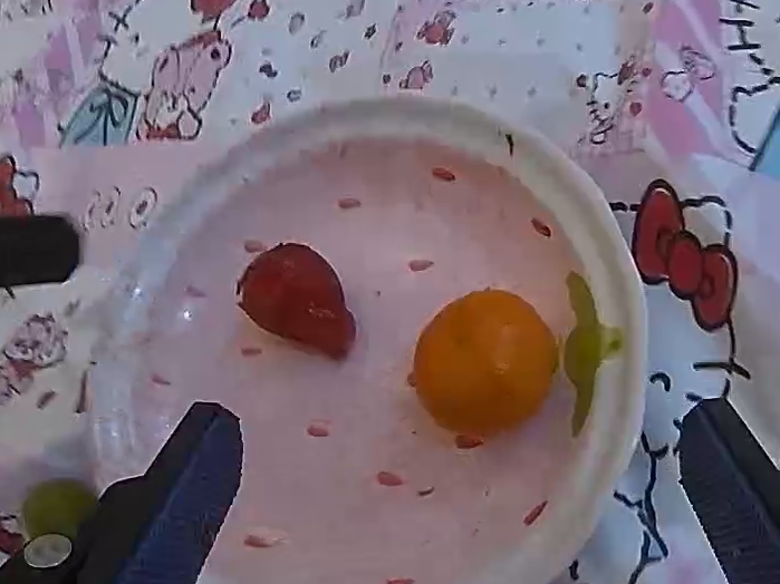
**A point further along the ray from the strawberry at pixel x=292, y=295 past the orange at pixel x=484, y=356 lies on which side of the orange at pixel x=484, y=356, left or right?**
right

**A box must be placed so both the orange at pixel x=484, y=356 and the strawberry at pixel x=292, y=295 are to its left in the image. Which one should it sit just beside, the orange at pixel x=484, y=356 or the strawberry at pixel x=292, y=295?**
the orange

